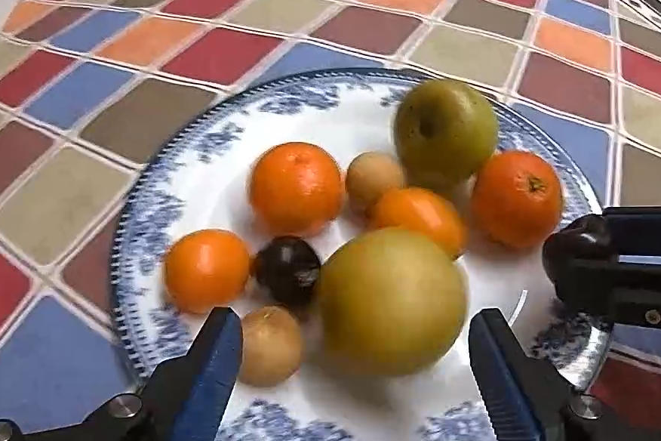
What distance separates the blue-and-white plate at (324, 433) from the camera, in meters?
0.135 meters.
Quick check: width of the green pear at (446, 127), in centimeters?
4.8 centimeters.
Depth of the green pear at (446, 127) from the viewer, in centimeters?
19.1 centimeters.
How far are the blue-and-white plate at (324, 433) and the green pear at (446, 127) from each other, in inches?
5.1 inches.
